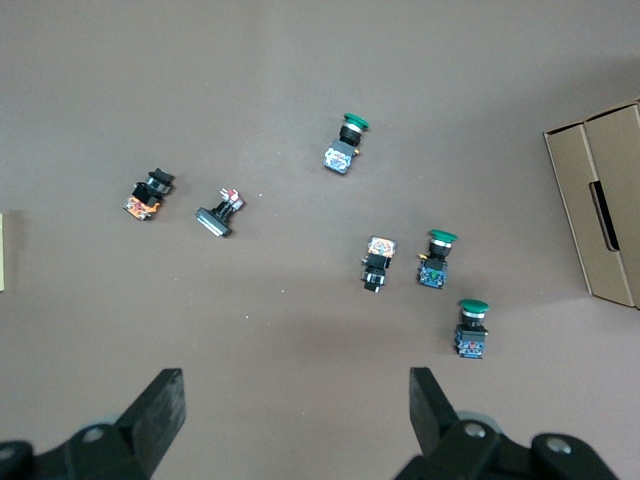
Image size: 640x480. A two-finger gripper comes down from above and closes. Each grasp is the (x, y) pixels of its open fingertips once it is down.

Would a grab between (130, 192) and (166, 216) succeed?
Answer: Yes

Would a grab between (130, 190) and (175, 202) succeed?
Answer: Yes

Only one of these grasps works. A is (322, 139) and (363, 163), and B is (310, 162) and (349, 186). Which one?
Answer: A

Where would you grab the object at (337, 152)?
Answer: [[328, 136], [363, 154]]

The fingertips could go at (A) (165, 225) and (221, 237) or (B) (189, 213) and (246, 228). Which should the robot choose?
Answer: B

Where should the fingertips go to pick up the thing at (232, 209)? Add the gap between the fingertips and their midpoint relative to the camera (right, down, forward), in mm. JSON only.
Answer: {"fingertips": [[216, 240], [231, 181]], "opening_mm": 88, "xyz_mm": [-142, -44, 559]}

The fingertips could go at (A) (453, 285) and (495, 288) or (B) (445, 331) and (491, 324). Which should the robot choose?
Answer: B

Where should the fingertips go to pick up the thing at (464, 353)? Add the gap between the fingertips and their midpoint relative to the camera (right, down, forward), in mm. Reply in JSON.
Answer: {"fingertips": [[449, 324], [489, 330]], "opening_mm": 58, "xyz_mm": [210, 123, 551]}

